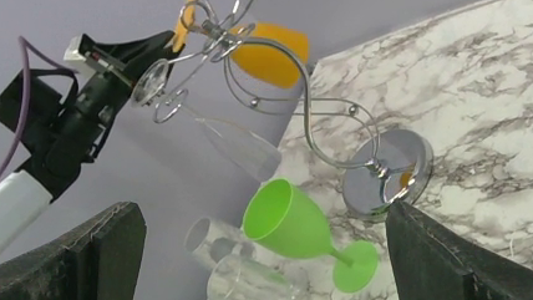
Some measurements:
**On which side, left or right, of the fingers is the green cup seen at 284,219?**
right

